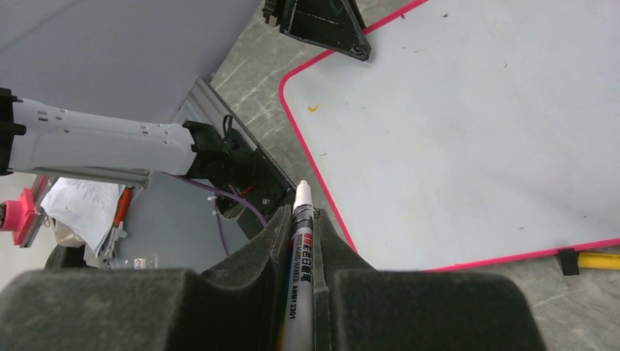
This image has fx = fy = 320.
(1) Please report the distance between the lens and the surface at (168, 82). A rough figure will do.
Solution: 0.71 meters
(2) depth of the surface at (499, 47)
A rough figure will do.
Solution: 0.27 meters
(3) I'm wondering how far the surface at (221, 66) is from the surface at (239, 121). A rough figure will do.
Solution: 0.15 meters
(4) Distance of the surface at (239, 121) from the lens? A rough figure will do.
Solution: 0.65 meters
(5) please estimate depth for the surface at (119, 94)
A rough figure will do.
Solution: 0.66 meters
